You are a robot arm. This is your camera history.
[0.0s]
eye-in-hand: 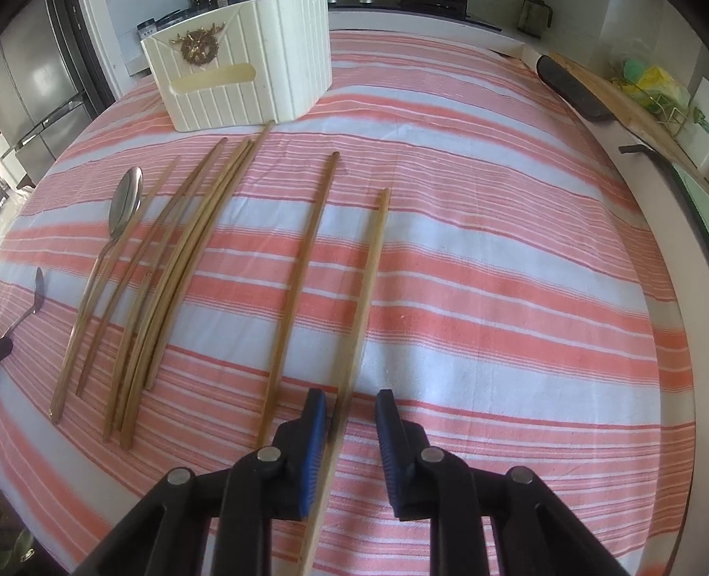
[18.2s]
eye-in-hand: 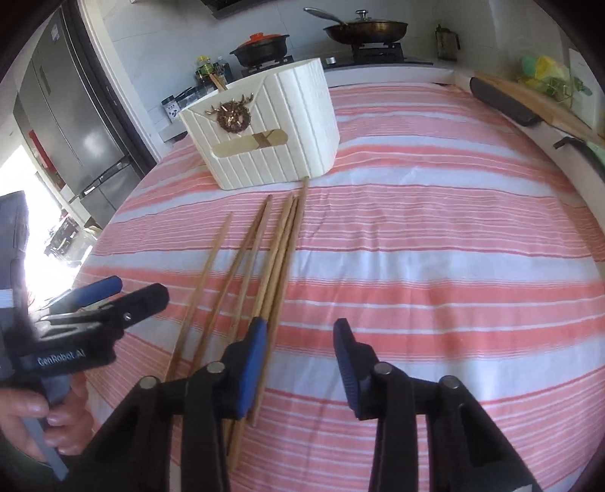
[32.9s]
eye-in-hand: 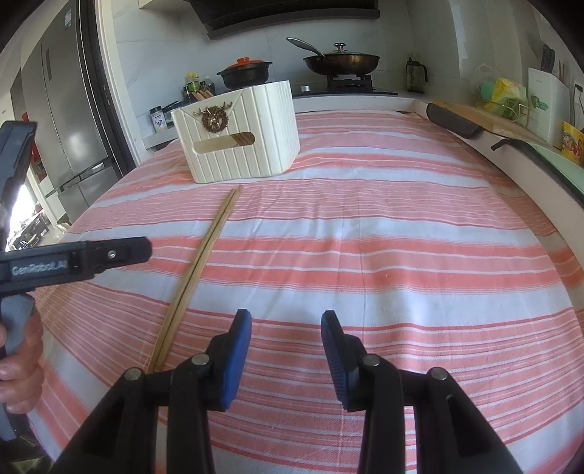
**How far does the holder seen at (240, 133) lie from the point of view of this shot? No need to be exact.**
0.27 metres

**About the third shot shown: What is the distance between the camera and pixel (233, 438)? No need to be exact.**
0.08 metres

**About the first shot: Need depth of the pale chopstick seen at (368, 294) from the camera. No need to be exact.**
0.15 metres

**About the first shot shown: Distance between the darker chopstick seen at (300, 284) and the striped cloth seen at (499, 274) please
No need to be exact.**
0.11 metres

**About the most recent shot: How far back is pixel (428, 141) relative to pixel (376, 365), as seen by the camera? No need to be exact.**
0.30 metres

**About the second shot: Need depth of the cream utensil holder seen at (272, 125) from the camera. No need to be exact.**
0.20 metres

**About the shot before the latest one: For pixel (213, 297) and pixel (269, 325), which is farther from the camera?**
pixel (213, 297)

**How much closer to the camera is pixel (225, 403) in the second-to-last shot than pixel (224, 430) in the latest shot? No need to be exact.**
0.02 metres

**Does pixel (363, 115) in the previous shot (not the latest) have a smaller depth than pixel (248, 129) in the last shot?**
no

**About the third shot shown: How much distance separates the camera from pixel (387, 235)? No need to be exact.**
0.18 metres

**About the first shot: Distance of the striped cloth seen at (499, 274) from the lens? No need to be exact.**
0.16 metres

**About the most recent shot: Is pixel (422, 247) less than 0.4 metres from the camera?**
yes

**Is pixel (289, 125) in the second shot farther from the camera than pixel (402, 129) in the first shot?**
no

